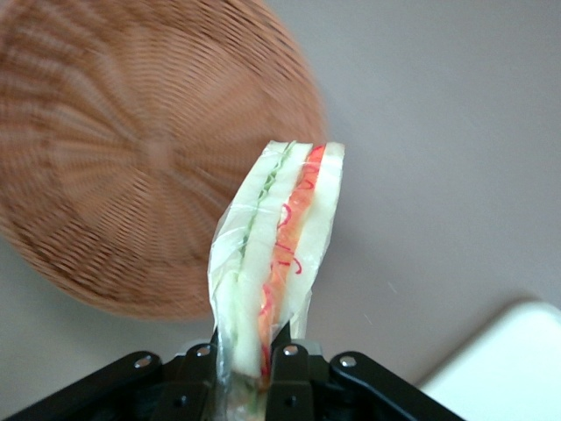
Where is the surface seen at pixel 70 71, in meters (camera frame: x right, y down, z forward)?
(-0.186, -0.125, 0.295)

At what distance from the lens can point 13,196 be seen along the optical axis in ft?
0.96

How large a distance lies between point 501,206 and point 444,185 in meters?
0.06

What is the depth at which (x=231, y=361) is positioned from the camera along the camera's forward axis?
121mm

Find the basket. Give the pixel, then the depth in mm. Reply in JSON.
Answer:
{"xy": [131, 149], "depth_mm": 310}

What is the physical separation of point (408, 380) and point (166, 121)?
363 mm

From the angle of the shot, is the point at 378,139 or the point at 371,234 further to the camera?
the point at 371,234

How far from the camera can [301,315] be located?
0.13 metres

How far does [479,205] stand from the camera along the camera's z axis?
32.0 centimetres

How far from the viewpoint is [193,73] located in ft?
0.96

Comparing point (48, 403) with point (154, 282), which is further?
point (154, 282)

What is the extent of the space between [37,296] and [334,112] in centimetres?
36.7

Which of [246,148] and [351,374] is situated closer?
[351,374]

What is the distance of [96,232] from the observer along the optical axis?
1.081 ft

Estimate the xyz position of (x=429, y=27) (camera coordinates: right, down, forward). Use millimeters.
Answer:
(124, -159, 286)

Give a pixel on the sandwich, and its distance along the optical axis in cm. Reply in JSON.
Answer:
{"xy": [280, 238], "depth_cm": 14.3}

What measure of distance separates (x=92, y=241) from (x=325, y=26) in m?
0.29

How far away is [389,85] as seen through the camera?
298 mm

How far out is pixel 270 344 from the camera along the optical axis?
0.398 ft
